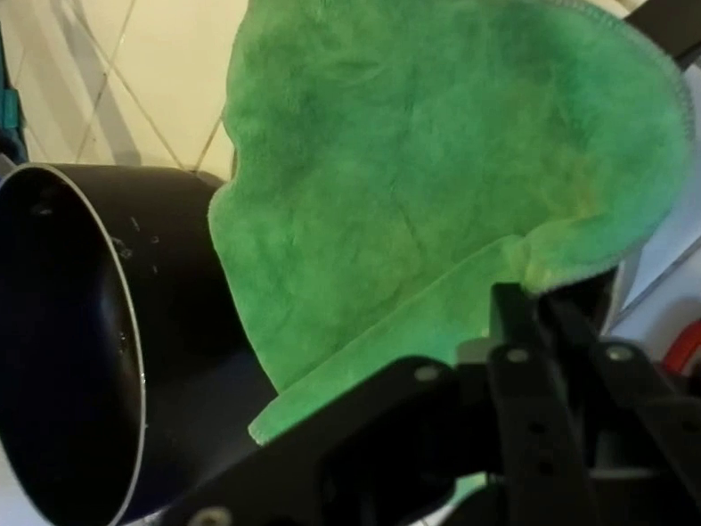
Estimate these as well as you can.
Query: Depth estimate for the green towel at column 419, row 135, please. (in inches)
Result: 7.8
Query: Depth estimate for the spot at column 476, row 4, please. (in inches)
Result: 6.9
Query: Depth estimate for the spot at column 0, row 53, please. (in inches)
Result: 22.0
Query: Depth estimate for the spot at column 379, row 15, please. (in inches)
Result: 7.7
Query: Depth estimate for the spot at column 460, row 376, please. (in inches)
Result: 5.0
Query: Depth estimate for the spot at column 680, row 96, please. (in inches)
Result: 5.7
